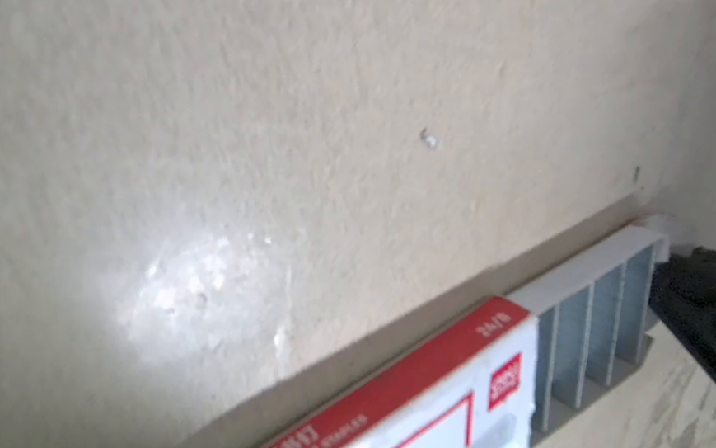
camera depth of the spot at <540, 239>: 5.2 inches
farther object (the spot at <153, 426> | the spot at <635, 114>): The spot at <635, 114>
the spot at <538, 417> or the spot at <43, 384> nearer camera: The spot at <43, 384>
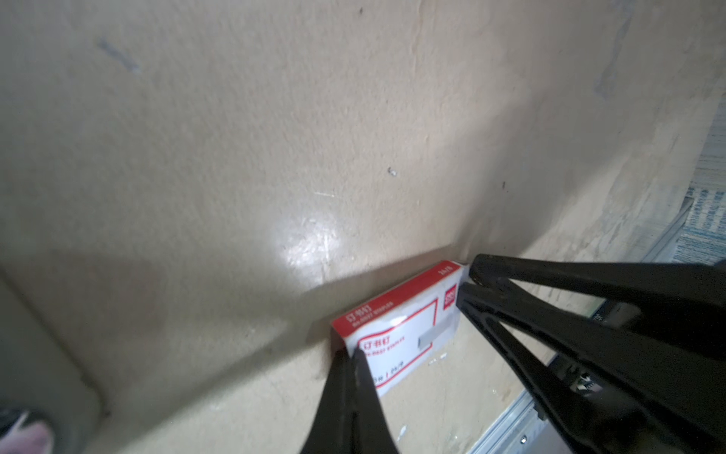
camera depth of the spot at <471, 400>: 7.7 inches
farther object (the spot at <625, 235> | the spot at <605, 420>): The spot at <625, 235>
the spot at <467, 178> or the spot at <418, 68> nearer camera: The spot at <418, 68>
